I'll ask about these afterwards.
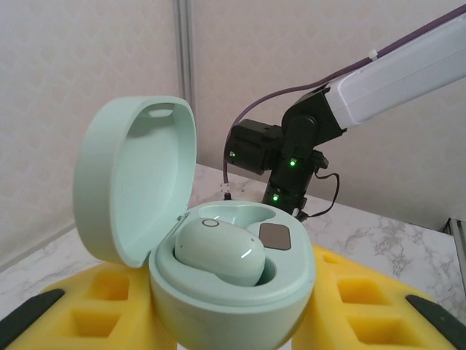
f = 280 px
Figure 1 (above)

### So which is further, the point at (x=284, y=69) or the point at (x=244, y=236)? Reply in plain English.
That's the point at (x=284, y=69).

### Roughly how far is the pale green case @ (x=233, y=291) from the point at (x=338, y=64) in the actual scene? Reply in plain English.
They're about 68.7 cm apart.

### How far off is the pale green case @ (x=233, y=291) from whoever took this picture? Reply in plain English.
I'd estimate 5.3 cm.

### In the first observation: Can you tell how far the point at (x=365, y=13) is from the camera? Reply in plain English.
About 57.4 cm from the camera.

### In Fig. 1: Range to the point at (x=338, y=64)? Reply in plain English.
63.8 cm.

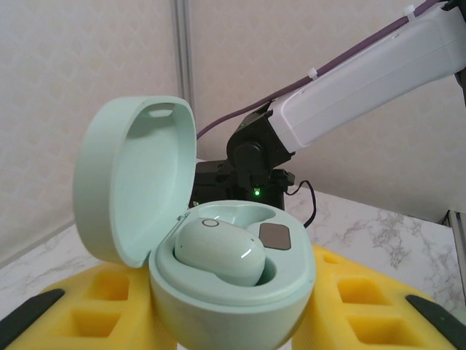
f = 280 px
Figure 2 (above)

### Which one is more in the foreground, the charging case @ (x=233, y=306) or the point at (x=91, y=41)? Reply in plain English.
Closer: the charging case @ (x=233, y=306)

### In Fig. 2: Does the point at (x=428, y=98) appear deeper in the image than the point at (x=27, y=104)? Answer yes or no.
Yes.

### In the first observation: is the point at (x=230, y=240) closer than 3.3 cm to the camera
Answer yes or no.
No.

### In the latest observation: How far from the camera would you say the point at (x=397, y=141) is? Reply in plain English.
The camera is 64.5 cm from the point at (x=397, y=141).

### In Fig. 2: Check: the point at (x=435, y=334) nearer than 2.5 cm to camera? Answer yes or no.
No.

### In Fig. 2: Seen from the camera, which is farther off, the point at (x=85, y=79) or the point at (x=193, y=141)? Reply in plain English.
That would be the point at (x=85, y=79).

